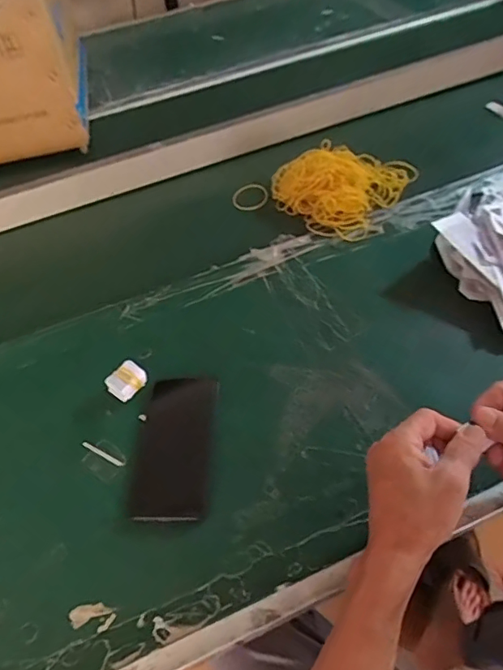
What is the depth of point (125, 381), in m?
0.581
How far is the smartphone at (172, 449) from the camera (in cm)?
55.7
